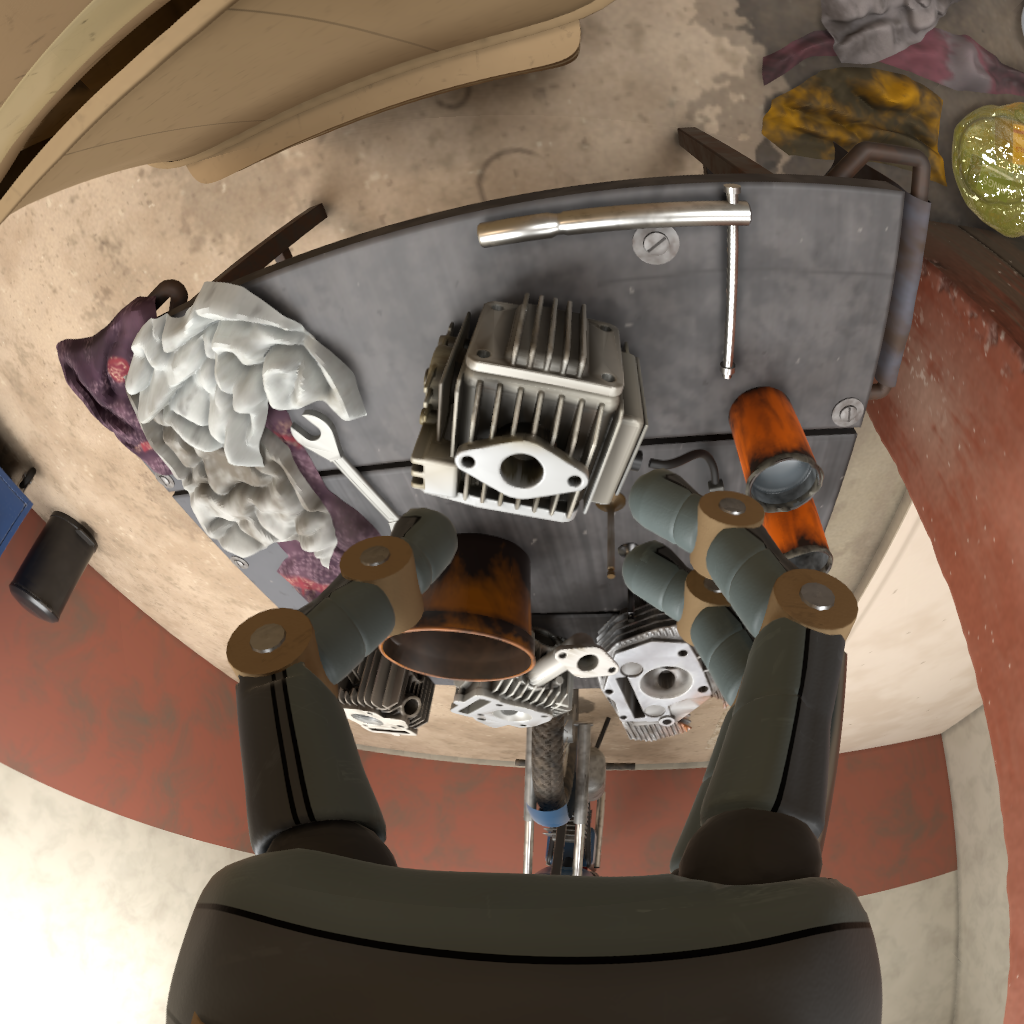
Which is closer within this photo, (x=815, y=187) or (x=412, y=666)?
(x=815, y=187)

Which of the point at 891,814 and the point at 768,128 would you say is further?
the point at 891,814

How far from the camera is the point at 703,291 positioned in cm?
23.3

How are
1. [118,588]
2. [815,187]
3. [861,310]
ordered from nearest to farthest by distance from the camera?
1. [815,187]
2. [861,310]
3. [118,588]

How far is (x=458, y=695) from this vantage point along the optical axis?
48.9 centimetres

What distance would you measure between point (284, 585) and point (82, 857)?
2.36m

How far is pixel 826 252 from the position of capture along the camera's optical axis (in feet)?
0.66

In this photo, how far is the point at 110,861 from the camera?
1432 millimetres

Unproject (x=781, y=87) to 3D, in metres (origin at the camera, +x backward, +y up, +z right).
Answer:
(-0.405, 0.527, 0.334)

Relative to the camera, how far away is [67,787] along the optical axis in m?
1.36

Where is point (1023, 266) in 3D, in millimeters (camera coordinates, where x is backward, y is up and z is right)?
(-362, 326, 678)

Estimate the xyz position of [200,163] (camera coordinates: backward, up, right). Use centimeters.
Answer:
(-35.5, 35.1, -31.4)

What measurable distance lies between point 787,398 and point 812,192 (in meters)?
0.12

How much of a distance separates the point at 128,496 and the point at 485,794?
8.851 ft

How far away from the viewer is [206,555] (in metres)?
1.44

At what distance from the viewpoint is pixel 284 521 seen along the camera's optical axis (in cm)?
40.3

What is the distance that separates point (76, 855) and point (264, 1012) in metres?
2.74

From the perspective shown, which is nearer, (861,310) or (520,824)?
(861,310)

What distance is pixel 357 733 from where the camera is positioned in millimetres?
3021

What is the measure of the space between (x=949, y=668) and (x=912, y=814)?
1.50 m

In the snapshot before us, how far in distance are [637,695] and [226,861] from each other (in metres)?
3.11

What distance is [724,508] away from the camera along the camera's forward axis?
0.09 meters

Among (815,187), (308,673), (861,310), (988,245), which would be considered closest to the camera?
(308,673)
